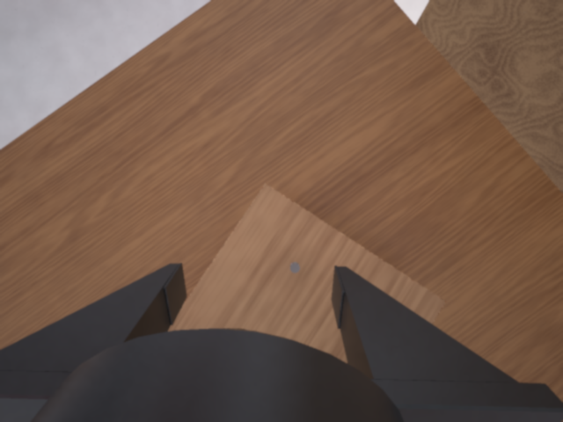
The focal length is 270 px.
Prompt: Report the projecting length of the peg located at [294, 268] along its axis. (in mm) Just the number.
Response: 7

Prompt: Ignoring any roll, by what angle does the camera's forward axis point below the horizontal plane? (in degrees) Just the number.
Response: 84

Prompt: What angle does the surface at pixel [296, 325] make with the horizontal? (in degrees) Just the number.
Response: 0

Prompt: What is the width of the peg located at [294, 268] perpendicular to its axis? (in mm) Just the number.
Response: 5

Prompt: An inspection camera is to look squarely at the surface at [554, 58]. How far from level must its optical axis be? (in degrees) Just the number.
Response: 0

